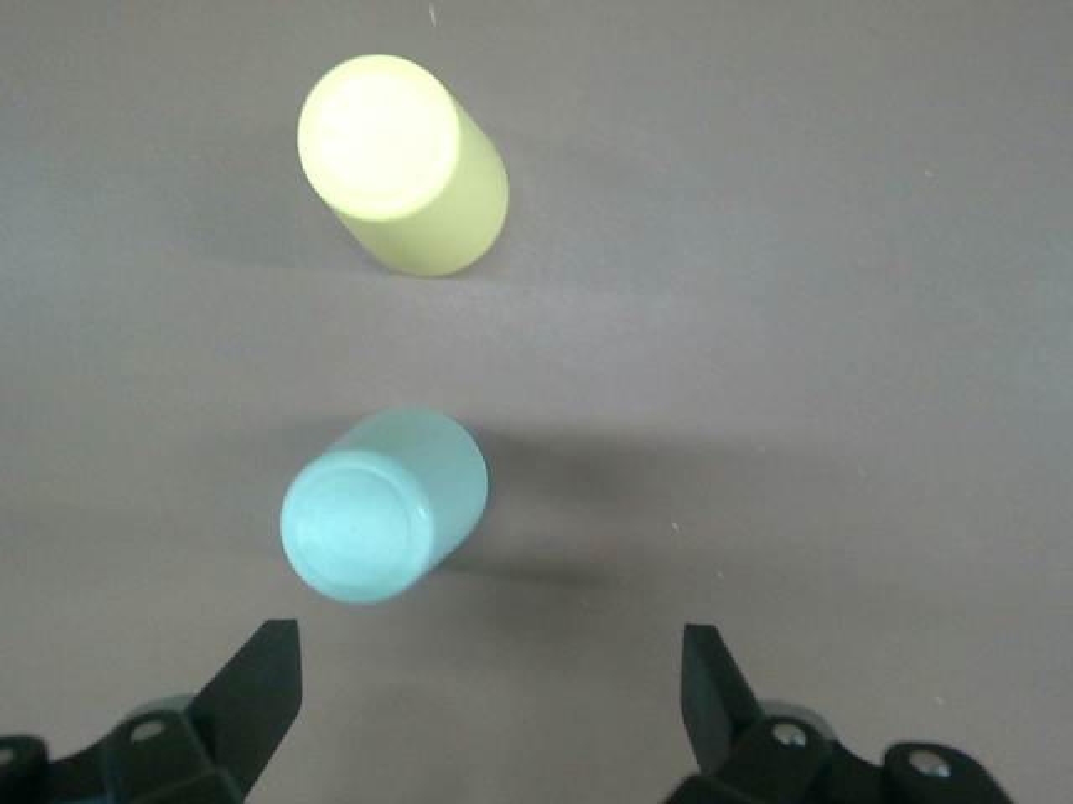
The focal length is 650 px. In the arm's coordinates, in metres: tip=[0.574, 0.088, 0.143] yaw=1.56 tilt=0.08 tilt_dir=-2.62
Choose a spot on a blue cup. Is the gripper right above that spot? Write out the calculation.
Blue cup: pixel (393, 498)
Where the gripper would land: (528, 516)
Error right in the image ≈ -0.042 m
Error up in the image ≈ 0.025 m
Image right, in the arm's axes = (cos(yaw), sin(yaw)) = (cos(1.56), sin(1.56)) = (0.011, 1.000)
Image up, in the arm's axes = (-sin(yaw), cos(yaw)) = (-1.000, 0.011)
Move = error right * image right + error up * image up = -0.042 * (0.011, 1.000) + 0.025 * (-1.000, 0.011) = (-0.025, -0.042) m
Goal = tip + move = (0.574, 0.088) + (-0.025, -0.042) = (0.549, 0.046) m
Length of the move = sqrt((-0.025)^2 + (-0.042)^2) = 0.049 m
Lined up (within 0.02 m)? 0.049 >= 0.02, so no
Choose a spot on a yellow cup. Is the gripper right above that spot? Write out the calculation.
Yellow cup: pixel (393, 154)
Where the gripper would land: (528, 516)
Error right in the image ≈ -0.040 m
Error up in the image ≈ 0.142 m
Image right, in the arm's axes = (cos(yaw), sin(yaw)) = (cos(1.56), sin(1.56)) = (0.011, 1.000)
Image up, in the arm's axes = (-sin(yaw), cos(yaw)) = (-1.000, 0.011)
Move = error right * image right + error up * image up = -0.040 * (0.011, 1.000) + 0.142 * (-1.000, 0.011) = (-0.142, -0.038) m
Goal = tip + move = (0.574, 0.088) + (-0.142, -0.038) = (0.432, 0.050) m
Length of the move = sqrt((-0.142)^2 + (-0.038)^2) = 0.147 m
Lined up (within 0.02 m)? 0.147 >= 0.02, so no
